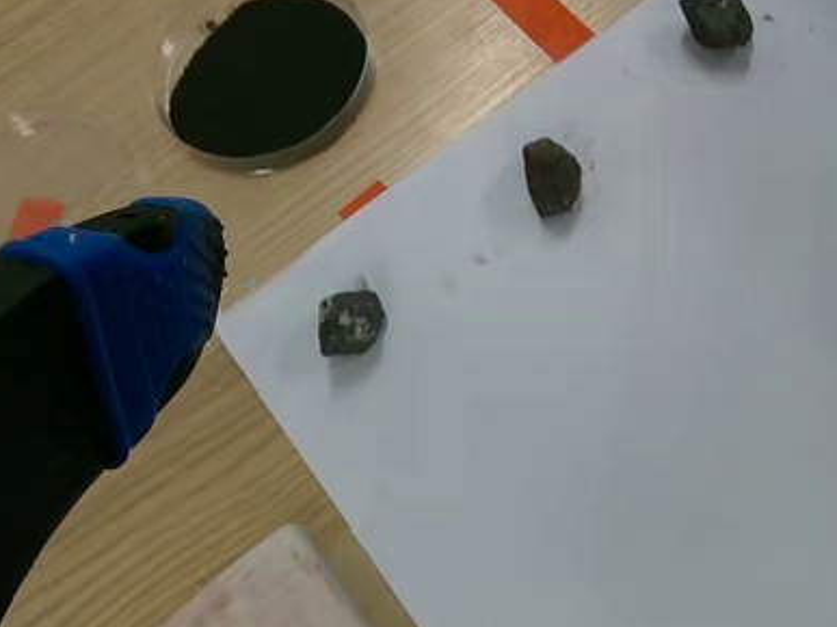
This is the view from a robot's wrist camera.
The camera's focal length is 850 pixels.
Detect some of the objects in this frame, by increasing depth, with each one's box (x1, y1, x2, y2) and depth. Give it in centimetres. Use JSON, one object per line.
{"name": "dark rock", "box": [318, 290, 387, 357], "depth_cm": 27.8}
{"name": "dark rock", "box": [523, 138, 582, 218], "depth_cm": 29.5}

